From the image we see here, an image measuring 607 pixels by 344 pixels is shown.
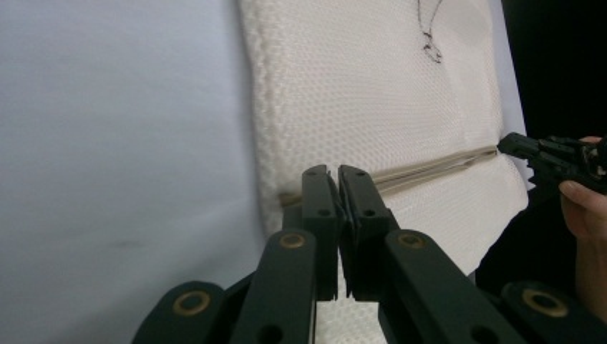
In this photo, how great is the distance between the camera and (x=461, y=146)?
29.7 centimetres

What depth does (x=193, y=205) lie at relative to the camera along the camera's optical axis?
4.38 inches

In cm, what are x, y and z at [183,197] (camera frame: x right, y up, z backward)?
(-4.2, -0.9, -10.9)

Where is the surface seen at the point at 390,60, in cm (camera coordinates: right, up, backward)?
(6.2, 7.9, -22.1)

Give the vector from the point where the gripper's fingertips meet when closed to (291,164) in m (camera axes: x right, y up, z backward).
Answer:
(-0.015, 0.011, -0.018)

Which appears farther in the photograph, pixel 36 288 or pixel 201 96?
pixel 201 96

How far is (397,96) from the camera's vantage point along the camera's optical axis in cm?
22.2

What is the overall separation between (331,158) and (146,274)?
0.323 feet

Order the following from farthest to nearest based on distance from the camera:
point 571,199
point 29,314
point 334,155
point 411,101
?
1. point 571,199
2. point 411,101
3. point 334,155
4. point 29,314

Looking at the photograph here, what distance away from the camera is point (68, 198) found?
0.278ft

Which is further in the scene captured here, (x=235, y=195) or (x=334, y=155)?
(x=334, y=155)

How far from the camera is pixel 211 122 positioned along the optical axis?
0.119 metres

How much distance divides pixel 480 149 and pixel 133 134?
1.106ft

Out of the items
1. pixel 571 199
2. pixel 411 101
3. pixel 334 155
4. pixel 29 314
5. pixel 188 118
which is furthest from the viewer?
pixel 571 199

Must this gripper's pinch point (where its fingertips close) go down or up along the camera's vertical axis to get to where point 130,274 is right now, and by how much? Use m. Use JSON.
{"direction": "down", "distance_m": 0.024}

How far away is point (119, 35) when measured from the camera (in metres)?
0.098

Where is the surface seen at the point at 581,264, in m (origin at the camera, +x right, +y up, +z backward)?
(0.379, -0.126, -0.421)

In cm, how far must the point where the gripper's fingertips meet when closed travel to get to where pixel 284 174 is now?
2.3

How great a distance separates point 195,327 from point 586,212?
488mm

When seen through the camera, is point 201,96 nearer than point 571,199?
Yes

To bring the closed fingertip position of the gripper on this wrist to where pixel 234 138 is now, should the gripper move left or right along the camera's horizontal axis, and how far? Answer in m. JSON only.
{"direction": "left", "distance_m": 0.038}

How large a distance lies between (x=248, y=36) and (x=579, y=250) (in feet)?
1.707

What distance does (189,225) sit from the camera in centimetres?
10.9

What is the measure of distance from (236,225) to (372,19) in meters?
0.168

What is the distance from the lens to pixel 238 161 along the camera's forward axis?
4.99 inches

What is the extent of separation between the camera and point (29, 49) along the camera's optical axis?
0.269 feet
